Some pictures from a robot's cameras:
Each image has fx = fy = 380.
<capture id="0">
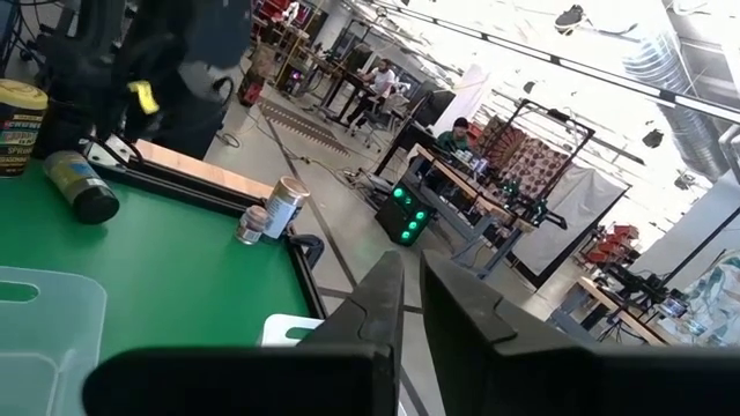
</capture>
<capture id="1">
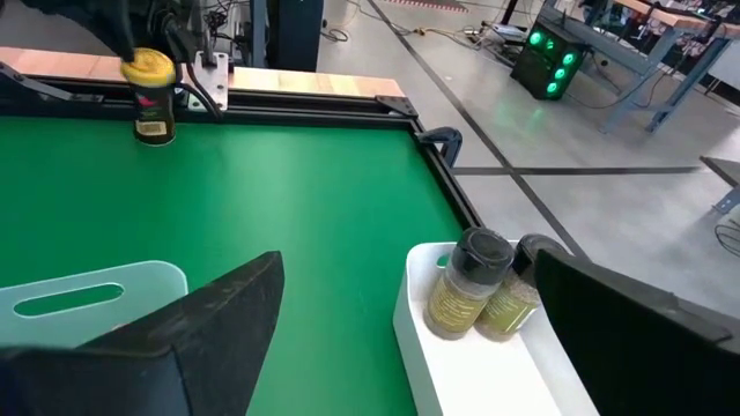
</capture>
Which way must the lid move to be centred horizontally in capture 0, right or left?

Right.

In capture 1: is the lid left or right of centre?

Right.

